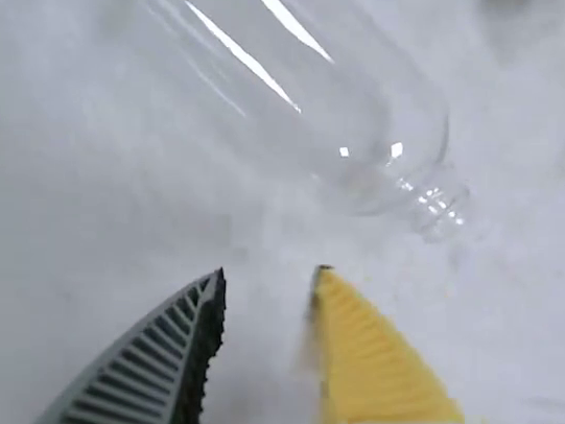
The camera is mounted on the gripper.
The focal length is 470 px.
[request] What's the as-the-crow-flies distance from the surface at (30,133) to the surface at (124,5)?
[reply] about 0.051 m
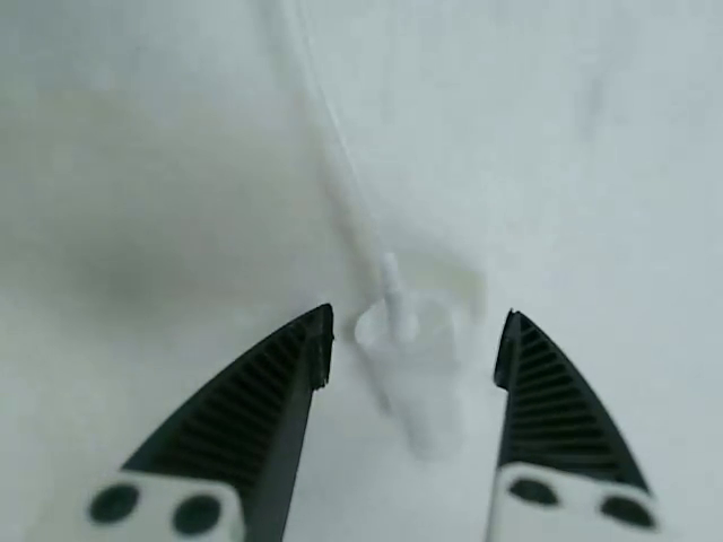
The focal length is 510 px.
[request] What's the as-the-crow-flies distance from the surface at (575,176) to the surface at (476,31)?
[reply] about 0.049 m
